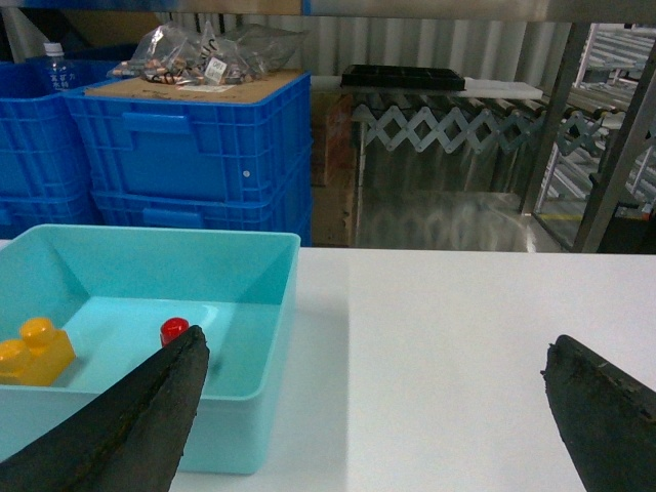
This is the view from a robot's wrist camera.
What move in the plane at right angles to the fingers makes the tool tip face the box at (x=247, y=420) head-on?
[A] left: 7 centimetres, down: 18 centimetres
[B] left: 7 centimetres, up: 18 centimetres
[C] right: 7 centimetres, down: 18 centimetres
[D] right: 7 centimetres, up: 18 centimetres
[A] left: 7 centimetres, down: 18 centimetres
